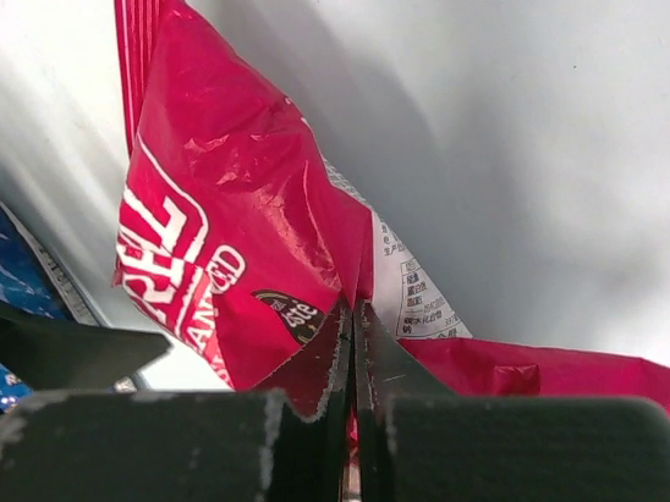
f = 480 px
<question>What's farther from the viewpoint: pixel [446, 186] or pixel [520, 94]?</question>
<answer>pixel [446, 186]</answer>
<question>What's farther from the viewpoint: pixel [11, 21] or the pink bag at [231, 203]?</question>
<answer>pixel [11, 21]</answer>
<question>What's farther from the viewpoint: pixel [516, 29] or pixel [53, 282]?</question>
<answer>pixel [53, 282]</answer>
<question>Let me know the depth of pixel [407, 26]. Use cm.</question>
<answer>approximately 16.3 cm</answer>
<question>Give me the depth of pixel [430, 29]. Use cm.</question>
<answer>approximately 16.0 cm</answer>
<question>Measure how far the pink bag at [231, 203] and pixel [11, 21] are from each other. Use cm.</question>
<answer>approximately 18.4 cm</answer>
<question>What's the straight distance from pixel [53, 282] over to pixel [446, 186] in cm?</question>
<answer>approximately 28.5 cm</answer>
